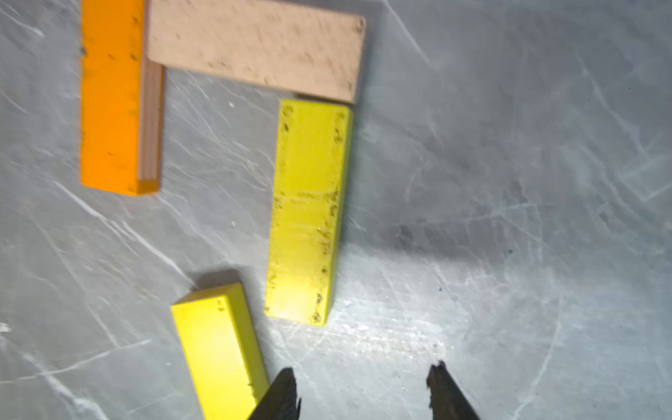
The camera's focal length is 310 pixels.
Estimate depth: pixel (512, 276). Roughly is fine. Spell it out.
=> Thirteen centimetres.
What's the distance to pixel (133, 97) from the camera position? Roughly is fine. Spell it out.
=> Fourteen centimetres.
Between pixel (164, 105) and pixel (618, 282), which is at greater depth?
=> Pixel (164, 105).
